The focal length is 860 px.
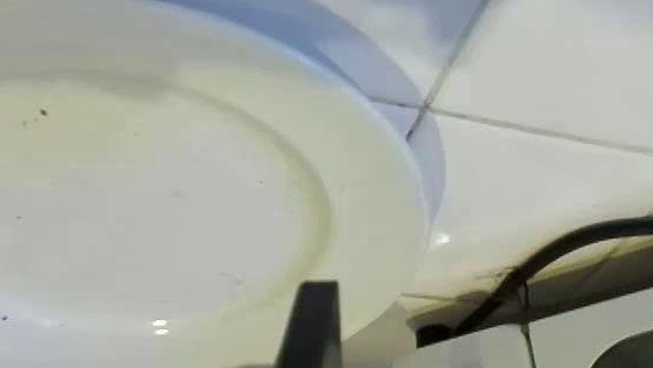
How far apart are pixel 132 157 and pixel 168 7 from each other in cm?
6.6

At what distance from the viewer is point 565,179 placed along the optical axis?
1.010ft

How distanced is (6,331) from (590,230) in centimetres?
22.8

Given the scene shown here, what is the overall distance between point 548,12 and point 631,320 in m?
0.145

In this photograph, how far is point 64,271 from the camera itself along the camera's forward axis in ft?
1.044

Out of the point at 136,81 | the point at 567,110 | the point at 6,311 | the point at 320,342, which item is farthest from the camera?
the point at 6,311

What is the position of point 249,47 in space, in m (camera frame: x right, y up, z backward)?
(-0.020, 0.036, -0.228)

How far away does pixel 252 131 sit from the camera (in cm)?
26.2

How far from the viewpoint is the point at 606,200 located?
320mm

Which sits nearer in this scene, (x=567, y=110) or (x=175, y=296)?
(x=567, y=110)

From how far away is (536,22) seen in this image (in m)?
0.247

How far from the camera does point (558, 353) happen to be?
1.094ft

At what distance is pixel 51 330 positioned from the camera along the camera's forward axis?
34.1 centimetres

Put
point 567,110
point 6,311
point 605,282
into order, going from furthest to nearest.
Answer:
point 605,282, point 6,311, point 567,110

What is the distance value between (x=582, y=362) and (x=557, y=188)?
0.235 feet

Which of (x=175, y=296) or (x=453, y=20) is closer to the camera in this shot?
(x=453, y=20)

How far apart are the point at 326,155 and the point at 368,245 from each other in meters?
0.052

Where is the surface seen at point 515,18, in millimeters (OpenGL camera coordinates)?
(55, 48, -245)

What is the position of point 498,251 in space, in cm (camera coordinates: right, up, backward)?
(7.0, -2.8, -34.5)

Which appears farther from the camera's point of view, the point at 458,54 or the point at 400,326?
the point at 400,326

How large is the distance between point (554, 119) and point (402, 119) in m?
0.051

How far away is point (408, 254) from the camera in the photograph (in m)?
0.306

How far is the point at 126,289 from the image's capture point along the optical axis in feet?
1.079
